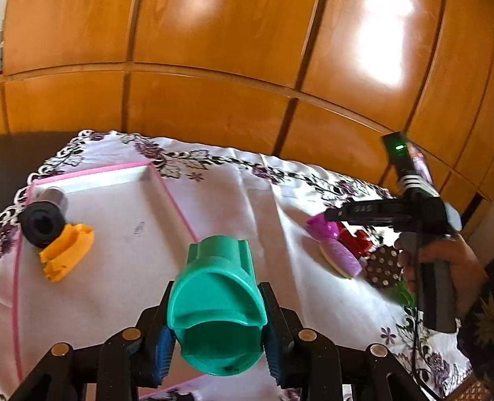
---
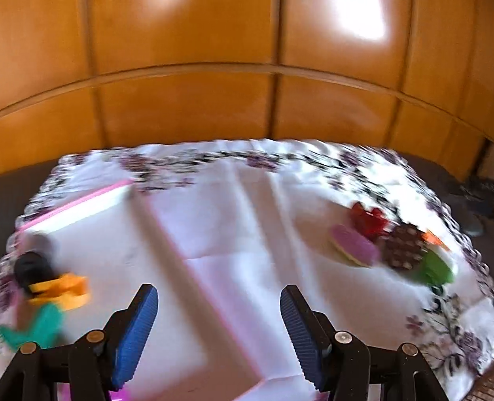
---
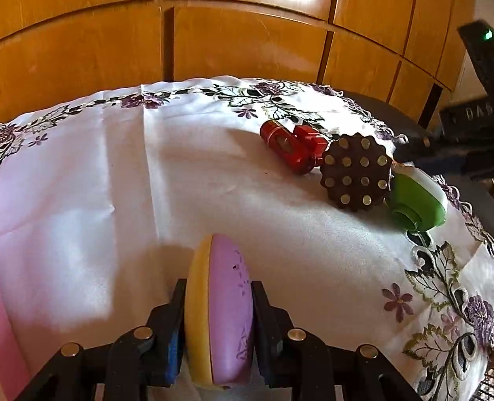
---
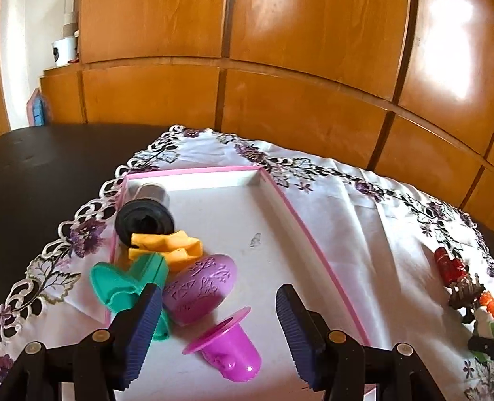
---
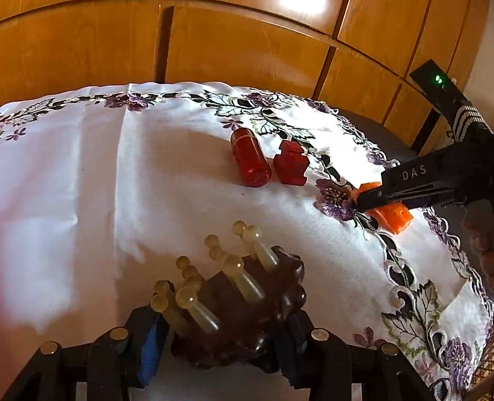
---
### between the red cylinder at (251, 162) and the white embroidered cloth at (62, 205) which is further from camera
Farther: the red cylinder

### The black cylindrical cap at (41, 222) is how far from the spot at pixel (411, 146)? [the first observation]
About 40.4 centimetres.

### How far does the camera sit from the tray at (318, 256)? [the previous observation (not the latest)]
Depth: 22.3 centimetres.

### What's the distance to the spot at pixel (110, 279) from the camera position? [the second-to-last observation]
Close to 13.4 centimetres.

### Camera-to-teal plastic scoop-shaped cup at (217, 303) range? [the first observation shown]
8.2 centimetres.

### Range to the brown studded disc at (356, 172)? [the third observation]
I'd say 17.4 centimetres.

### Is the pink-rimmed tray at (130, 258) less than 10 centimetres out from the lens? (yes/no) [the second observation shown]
no

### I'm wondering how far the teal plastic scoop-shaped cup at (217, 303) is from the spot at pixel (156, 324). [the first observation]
The distance is about 2.4 centimetres.

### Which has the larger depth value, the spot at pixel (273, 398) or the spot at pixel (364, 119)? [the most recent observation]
The spot at pixel (364, 119) is more distant.

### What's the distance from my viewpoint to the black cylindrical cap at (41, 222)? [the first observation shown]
Looks like 19.1 centimetres.

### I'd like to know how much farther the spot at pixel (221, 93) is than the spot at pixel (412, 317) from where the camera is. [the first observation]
It's 23.6 centimetres farther away.

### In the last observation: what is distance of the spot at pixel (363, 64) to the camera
About 56.2 centimetres.

